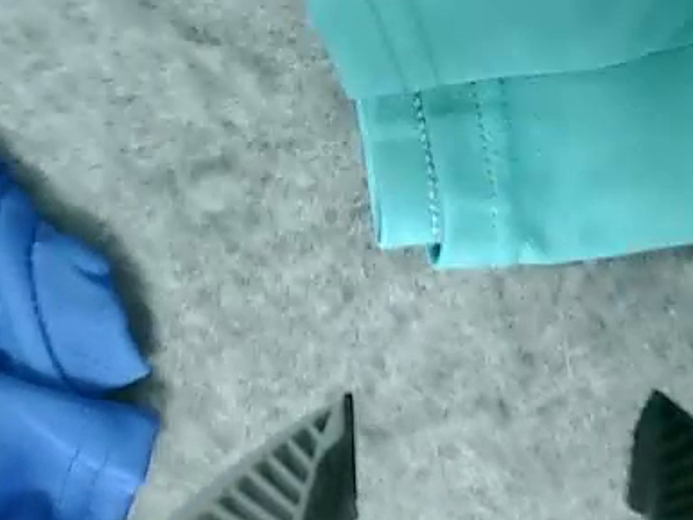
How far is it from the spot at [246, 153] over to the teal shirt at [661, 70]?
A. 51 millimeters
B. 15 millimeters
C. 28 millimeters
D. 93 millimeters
D
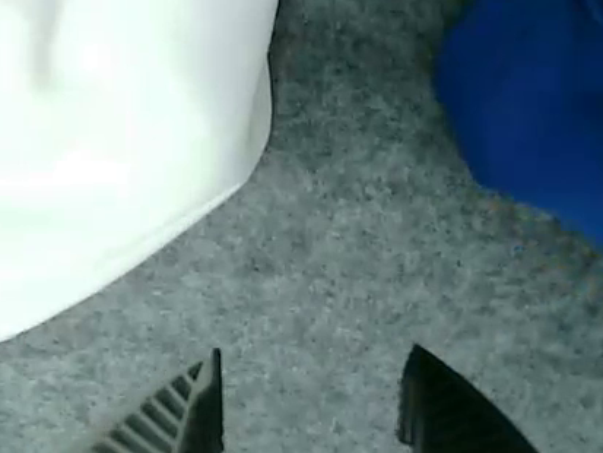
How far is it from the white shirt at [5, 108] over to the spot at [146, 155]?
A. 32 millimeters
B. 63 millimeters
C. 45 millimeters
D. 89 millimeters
A
